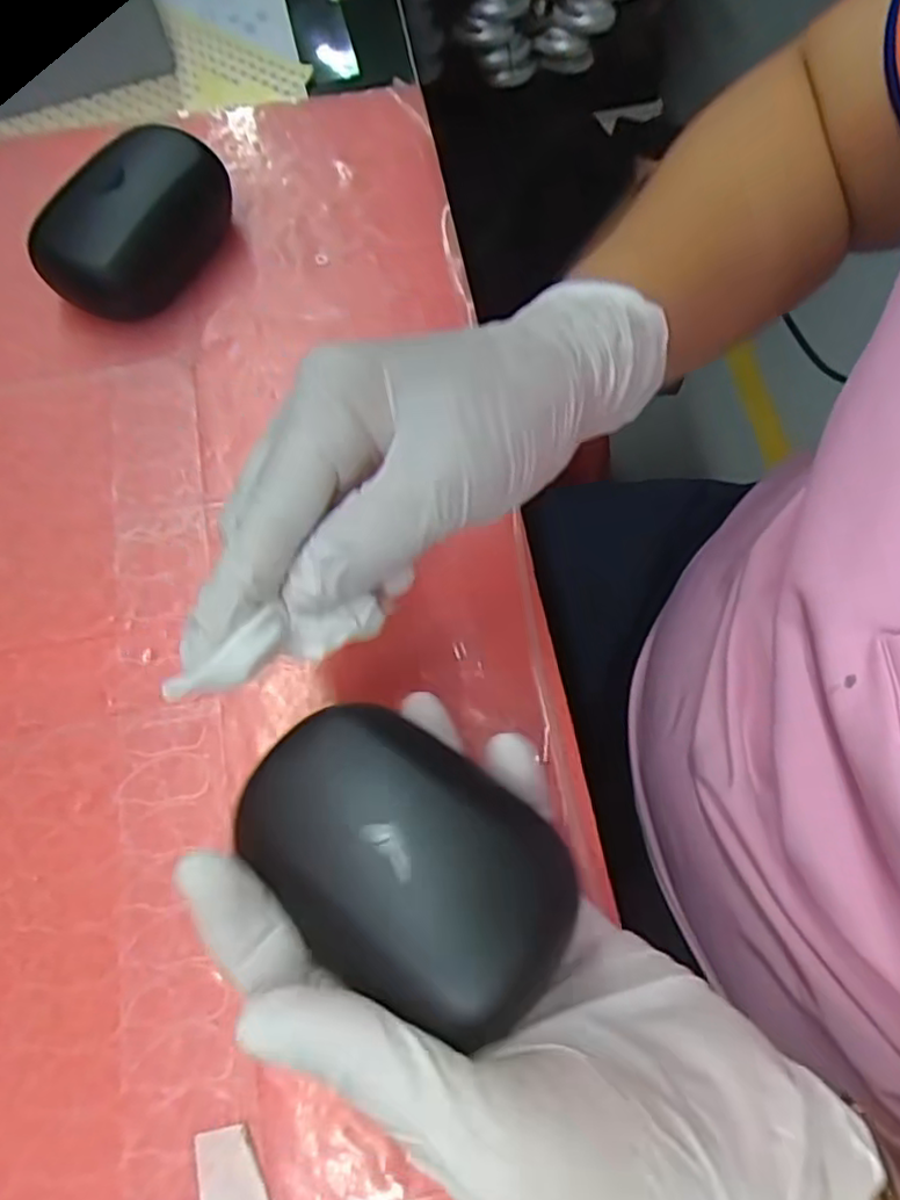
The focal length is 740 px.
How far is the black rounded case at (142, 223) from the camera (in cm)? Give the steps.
Opposite edges: (212, 150), (64, 300)
Actual size ≈ 8.9 cm
Apparent size = √((212 − 64)² + (300 − 150)²) = 211 px
Depth = focal length × actual size ÷ apparent size = 740 × 8.9 ÷ 211 = 31.2 cm
